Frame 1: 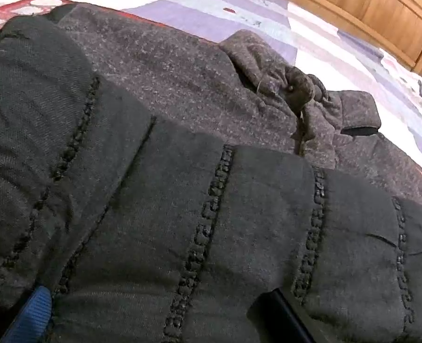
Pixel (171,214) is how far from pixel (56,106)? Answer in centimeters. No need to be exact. 6
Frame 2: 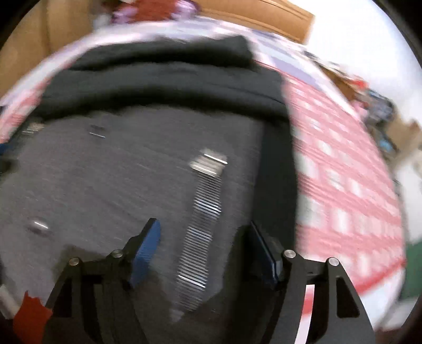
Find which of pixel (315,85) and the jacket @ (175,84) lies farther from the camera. pixel (315,85)
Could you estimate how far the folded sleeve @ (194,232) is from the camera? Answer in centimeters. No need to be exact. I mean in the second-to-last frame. 11
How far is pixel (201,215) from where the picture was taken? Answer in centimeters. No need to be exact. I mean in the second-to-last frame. 11
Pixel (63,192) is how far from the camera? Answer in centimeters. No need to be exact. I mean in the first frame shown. 9
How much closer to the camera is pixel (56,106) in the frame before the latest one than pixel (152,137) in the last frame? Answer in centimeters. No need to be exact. 5
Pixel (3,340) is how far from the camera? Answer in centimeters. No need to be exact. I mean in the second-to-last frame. 5
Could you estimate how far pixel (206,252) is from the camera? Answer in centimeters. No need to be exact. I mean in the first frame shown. 10
